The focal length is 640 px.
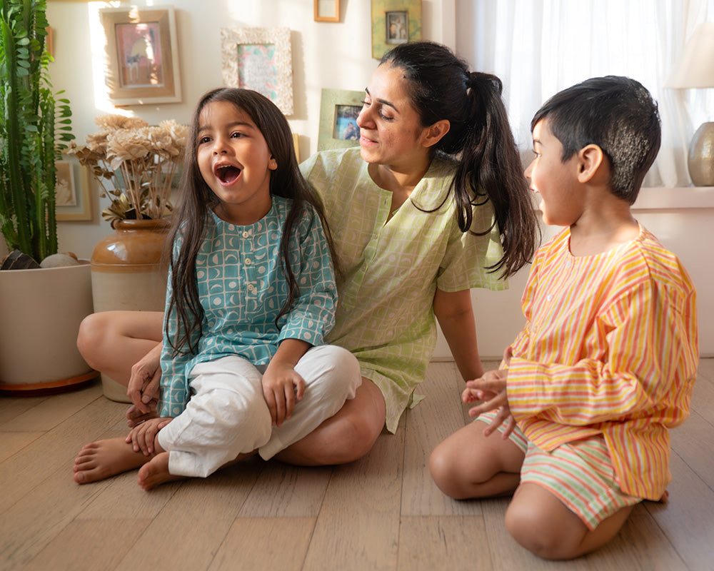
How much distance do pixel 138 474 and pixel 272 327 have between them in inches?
15.4

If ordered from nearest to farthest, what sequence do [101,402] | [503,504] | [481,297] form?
[503,504], [101,402], [481,297]

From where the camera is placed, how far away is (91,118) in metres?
2.06

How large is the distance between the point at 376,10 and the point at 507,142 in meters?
0.81

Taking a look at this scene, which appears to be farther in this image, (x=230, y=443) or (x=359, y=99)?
(x=359, y=99)

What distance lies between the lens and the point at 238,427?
1149mm

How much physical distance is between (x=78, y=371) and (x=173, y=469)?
851 millimetres

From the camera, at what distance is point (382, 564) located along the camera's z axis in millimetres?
928

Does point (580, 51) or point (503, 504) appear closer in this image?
point (503, 504)

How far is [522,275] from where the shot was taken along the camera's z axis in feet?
6.82

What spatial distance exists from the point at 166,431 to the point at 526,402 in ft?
2.19

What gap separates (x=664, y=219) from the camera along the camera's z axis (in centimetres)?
208

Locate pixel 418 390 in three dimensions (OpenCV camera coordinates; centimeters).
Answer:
(17, 30, 183)

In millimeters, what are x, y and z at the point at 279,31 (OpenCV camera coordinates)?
(-240, -786, 1975)

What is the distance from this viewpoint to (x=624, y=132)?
3.40 feet

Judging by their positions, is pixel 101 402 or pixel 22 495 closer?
pixel 22 495

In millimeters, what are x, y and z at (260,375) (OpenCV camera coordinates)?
(-190, 177, 1250)

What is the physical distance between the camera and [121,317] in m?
1.53

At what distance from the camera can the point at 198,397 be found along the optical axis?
3.92 feet

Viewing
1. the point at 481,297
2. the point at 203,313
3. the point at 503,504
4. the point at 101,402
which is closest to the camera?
the point at 503,504

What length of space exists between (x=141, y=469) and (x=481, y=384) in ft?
2.11

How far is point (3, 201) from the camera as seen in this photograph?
6.07 ft

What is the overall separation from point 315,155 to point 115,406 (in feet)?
2.84
